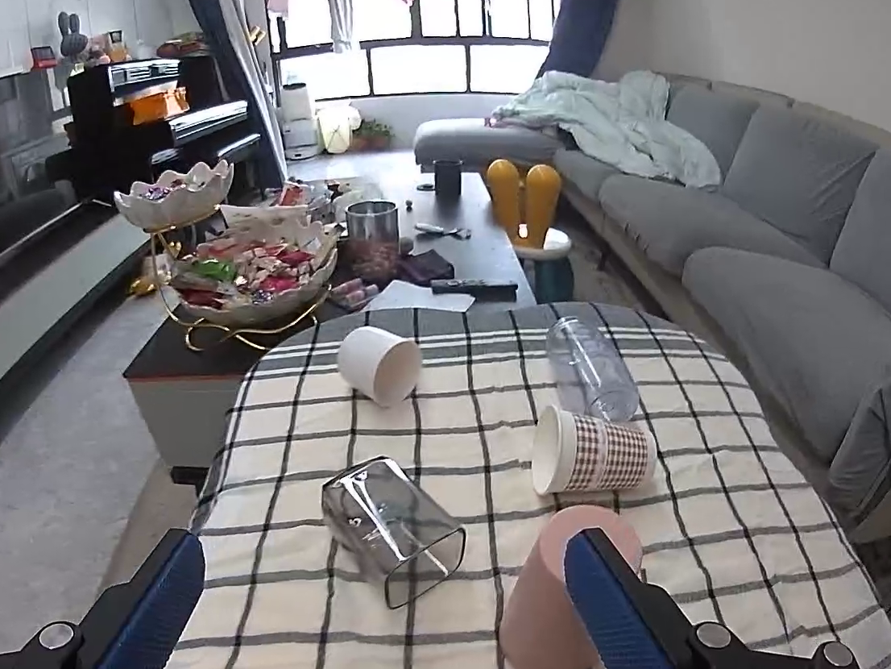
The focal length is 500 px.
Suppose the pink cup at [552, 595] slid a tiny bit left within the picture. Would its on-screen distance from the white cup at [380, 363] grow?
no
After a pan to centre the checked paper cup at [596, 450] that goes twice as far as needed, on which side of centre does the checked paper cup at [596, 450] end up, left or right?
left
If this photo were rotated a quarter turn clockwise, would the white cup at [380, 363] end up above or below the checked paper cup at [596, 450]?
above
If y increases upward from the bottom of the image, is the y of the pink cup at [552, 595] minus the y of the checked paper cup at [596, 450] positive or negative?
negative
